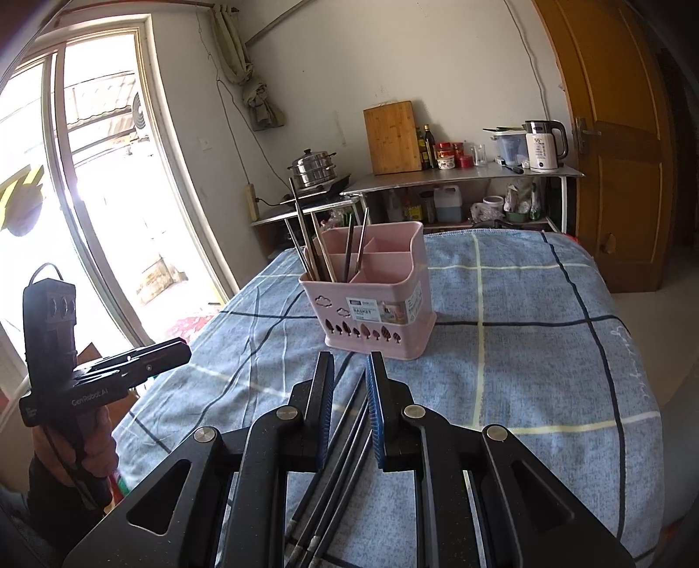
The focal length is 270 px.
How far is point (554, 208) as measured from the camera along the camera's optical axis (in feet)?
3.594

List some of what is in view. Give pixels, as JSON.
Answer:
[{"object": "bright window", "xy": [88, 183]}]

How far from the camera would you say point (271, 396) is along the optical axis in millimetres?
325

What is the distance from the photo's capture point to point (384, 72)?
3.906 feet

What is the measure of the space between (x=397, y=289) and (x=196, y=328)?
87.70 inches

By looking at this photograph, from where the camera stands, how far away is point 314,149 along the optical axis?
64.62 inches

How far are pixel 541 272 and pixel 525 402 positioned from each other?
0.261 m

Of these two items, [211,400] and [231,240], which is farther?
[231,240]

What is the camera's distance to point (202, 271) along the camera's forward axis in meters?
1.521

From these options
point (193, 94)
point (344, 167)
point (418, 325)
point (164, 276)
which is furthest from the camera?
point (164, 276)

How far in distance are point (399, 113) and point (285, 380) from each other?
5.065 ft

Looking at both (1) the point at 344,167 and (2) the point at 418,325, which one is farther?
(1) the point at 344,167

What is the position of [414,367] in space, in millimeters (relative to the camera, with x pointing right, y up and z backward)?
(79, -87, -303)

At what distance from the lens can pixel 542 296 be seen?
32.2 cm

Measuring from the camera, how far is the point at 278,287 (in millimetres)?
599

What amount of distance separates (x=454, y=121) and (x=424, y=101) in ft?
0.693

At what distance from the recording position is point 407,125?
1.301 metres

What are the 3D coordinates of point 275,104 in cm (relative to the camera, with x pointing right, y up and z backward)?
(-51.1, 134.3, -151.2)
